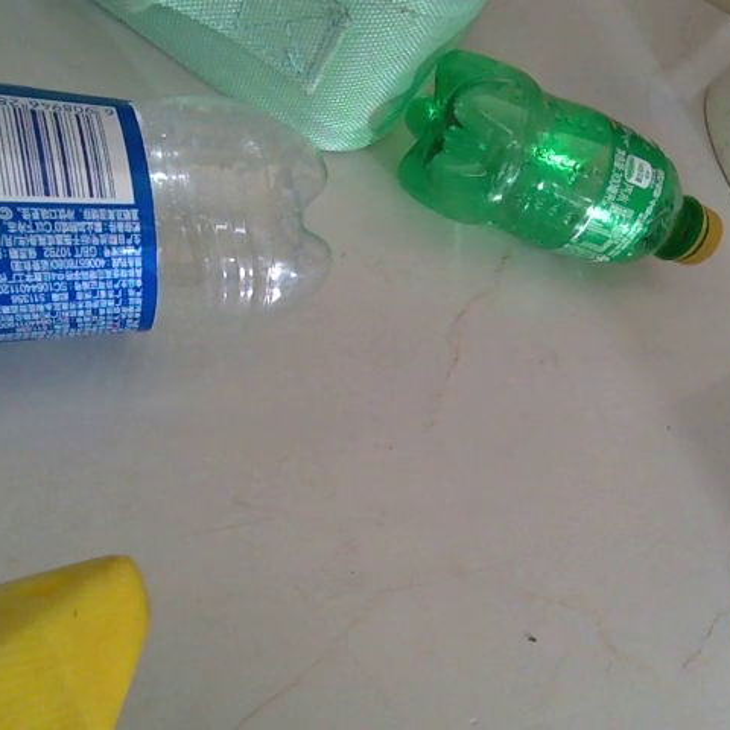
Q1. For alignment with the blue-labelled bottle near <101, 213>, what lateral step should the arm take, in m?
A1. 0.070 left

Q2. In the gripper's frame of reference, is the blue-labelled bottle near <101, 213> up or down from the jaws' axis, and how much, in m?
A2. 0.047 up

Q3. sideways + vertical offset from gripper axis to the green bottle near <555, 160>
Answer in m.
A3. 0.043 right, 0.044 up

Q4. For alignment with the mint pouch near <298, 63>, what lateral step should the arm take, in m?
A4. 0.048 left

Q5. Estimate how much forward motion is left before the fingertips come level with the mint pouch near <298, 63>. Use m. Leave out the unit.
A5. 0.152

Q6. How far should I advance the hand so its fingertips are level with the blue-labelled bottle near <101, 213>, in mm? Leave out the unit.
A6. 53

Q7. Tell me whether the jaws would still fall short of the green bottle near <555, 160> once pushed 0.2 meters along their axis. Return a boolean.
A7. False

